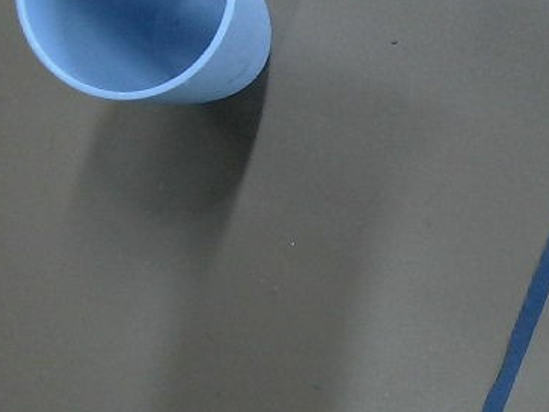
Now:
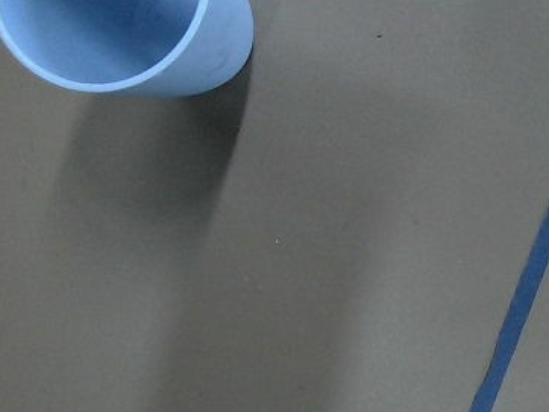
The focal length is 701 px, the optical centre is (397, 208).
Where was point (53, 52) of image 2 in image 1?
[79, 59]
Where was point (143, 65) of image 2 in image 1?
[168, 74]
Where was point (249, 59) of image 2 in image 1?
[266, 66]
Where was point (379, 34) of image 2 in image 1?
[394, 40]
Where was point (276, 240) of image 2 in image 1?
[292, 242]
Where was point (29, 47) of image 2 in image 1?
[57, 55]
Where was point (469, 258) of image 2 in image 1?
[481, 260]
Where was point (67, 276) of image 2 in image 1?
[87, 277]
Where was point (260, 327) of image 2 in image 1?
[276, 328]
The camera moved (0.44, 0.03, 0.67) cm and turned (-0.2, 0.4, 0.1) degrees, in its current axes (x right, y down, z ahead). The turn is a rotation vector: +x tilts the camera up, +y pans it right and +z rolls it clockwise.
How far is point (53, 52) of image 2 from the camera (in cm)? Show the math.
Same point in image 1: (79, 59)
Lens distortion: small
Without the rotation = (79, 59) rotated by (0.2, -0.4, -0.1) degrees = (73, 57)
Parallax in x = 73 - 53 = 20 px
Pixels from centre = 73 - 397 = -324 px
Depth = (focal length * move right - pixels from centre * move ahead) / parallax = (701 * 0.44 - (-324) * 0.67) / 20 = (308.44 - (-217.08)) / 20 = 525.52 / 20 = 26.3 cm
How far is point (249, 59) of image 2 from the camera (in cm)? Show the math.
Same point in image 1: (266, 66)
Lens distortion: small
Without the rotation = (266, 66) rotated by (0.2, -0.4, -0.1) degrees = (261, 63)
Parallax in x = 261 - 249 = 12 px
Pixels from centre = 261 - 397 = -136 px
Depth = (focal length * move right - pixels from centre * move ahead) / parallax = (701 * 0.44 - (-136) * 0.67) / 12 = (308.44 - (-91.12)) / 12 = 399.56 / 12 = 33.3 cm
